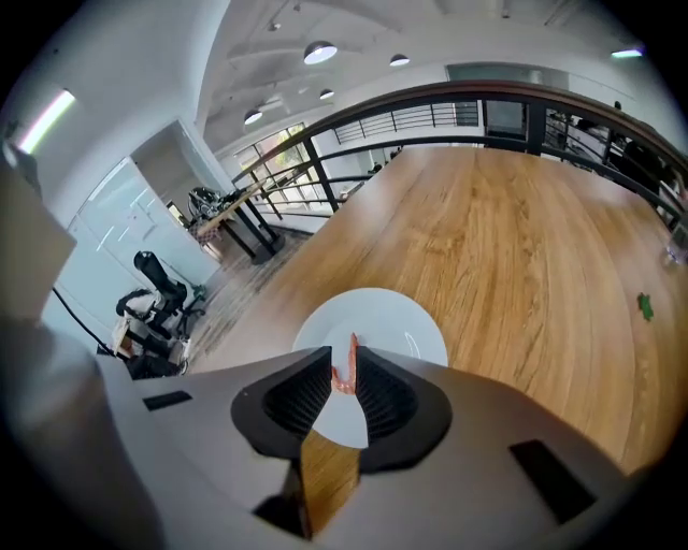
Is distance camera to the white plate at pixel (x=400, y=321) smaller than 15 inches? Yes.
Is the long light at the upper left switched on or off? It is switched on.
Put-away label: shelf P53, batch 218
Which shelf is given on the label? Shelf P53
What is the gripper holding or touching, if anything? A small pinkish item is between the fingertips, but it isn't clear whether they are touching it.
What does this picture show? A gripper reaches over a wooden table toward a white plate with a pinkish, shrimp-like item, with a railing and an office space behind.
